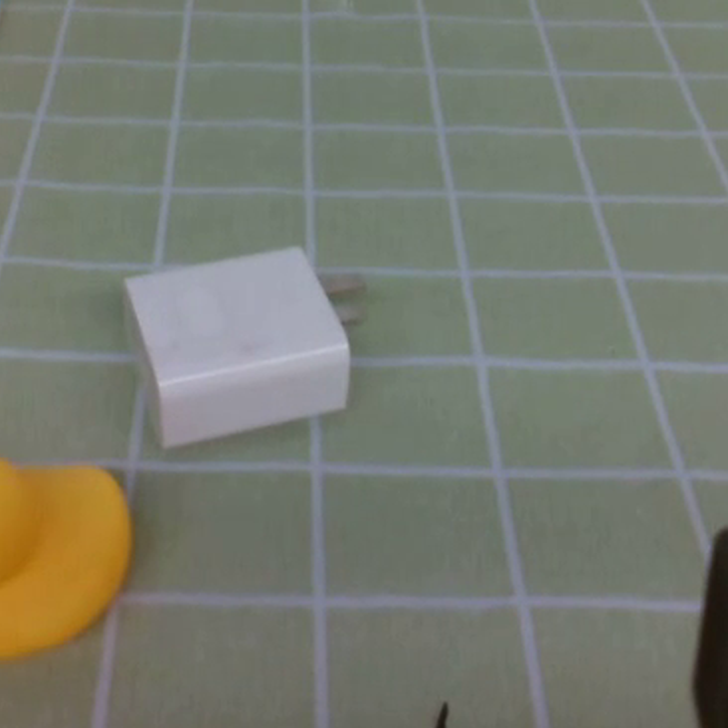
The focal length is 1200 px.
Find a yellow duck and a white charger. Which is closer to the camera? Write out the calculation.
Yellow duck: at (10, 555), depth ≈ 27.3 cm
White charger: at (241, 345), depth ≈ 33.1 cm
Depths: 27.3 < 33.1
Closer: yellow duck
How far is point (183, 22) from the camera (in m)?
0.520
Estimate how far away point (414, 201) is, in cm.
43.5
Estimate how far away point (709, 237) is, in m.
0.428
